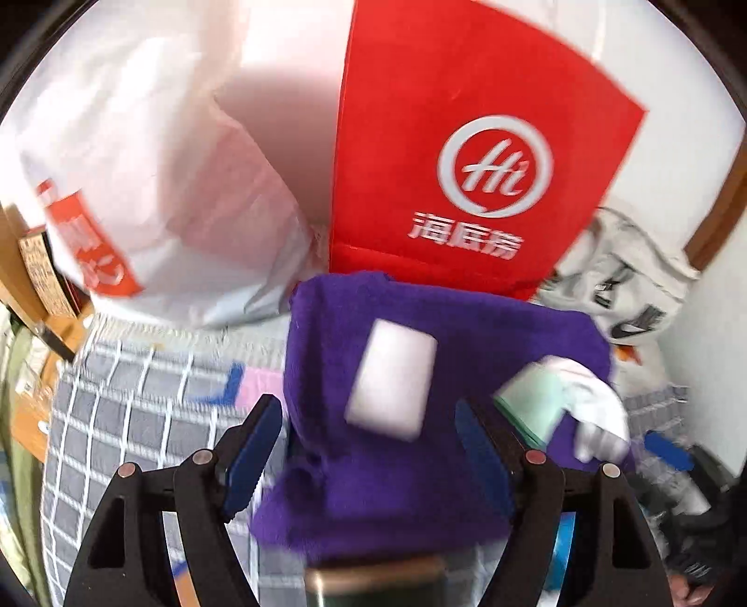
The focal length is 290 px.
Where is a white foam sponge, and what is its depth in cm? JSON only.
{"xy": [387, 401], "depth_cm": 18.9}
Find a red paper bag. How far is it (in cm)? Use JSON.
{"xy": [483, 142], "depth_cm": 15.1}
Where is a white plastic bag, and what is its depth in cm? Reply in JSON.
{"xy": [169, 215], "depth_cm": 10.9}
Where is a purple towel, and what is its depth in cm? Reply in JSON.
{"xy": [367, 491], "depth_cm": 18.0}
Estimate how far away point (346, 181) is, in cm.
19.1
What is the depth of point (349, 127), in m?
0.155
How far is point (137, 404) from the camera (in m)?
0.178
